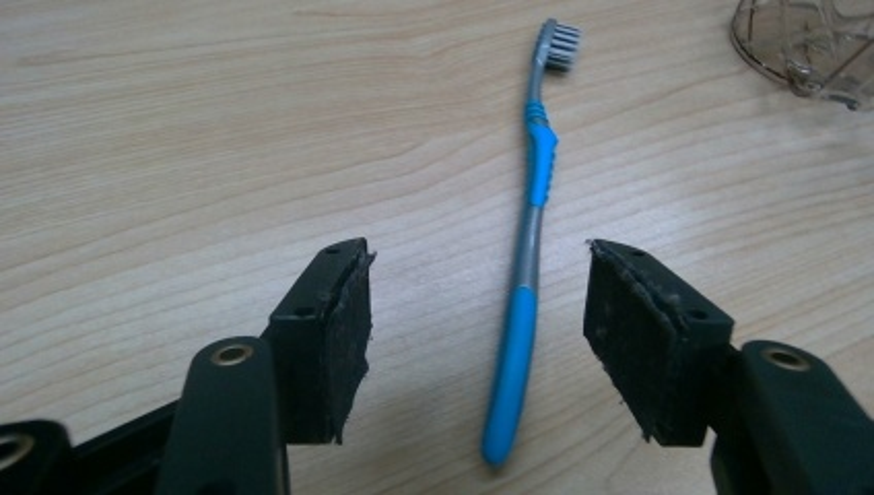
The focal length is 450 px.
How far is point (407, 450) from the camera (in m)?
0.12
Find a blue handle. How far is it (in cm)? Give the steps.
Location: (514, 357)
Opposite edges: (494, 465), (529, 287)
Size in the image = sqrt((529 - 494)^2 + (465 - 287)^2) = 181 px
True size: about 5.0 cm
Depth = focal length * true size / size in the image = 450 * 5.0 / 181 = 12.4 cm
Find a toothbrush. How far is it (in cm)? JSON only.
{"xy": [557, 46], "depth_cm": 19.3}
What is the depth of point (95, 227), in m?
0.15
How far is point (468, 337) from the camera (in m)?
0.14
